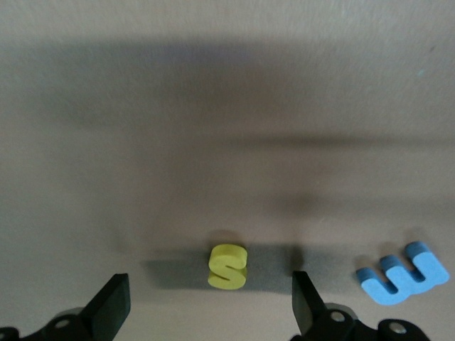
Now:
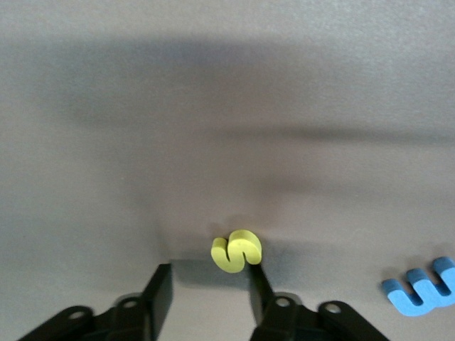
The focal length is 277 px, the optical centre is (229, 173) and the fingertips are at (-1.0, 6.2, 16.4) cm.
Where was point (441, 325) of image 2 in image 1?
[422, 313]
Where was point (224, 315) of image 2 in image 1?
[200, 314]
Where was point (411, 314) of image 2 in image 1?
[387, 303]
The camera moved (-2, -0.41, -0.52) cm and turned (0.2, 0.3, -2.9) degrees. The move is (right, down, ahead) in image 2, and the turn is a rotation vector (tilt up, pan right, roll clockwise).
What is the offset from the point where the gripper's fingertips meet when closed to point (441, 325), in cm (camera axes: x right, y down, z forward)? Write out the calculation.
Match in image 1: (422, 313)
Lens distortion: small
Corrected for the turn = (422, 313) rotated by (-0.2, -0.3, 2.9) degrees = (413, 323)
Shift in x = 413 − 441 = -28 px
Pixels from centre = 413 − 229 = 184 px
Depth = (focal length × move right − pixels from centre × move ahead) / shift = (277 × (-2) − 184 × (-0.52)) / (-28) = (-554 − (-95.68)) / (-28) = -458.32 / (-28) = 16.4 cm
Right of the camera ≈ 12.7 cm
Down from the camera ≈ 9.1 cm
Offset = (right, down, depth) − fingertips = (12.7, 9.1, 16.4) − (-1.0, 6.2, 16.4) = (13.7, 2.9, 0.0) cm
If I closed now, would that point be between the fingertips? no
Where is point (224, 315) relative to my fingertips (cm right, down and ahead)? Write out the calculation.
Match in image 1: (200, 314)
Lens distortion: small
Corrected for the turn = (200, 314) rotated by (-0.2, -0.3, 2.9) degrees = (191, 314)
Shift in x = 191 − 224 = -33 px
Pixels from centre = 191 − 229 = -38 px
Depth = (focal length × move right − pixels from centre × move ahead) / shift = (277 × (-2) − (-38) × (-0.52)) / (-33) = (-554 − 19.76) / (-33) = -573.76 / (-33) = 17.4 cm
Right of the camera = (x − centre x) × depth / focal length = (224 − 229) × 17.4 / 277 = -0.3 cm
Down from the camera = (y − centre y) × depth / focal length = (315 − 173) × 17.4 / 277 = 8.9 cm
Offset = (right, down, depth) − fingertips = (-0.3, 8.9, 17.4) − (-1.0, 6.2, 16.4) = (0.7, 2.7, 1.0) cm
If I closed now, would that point be between the fingertips? no
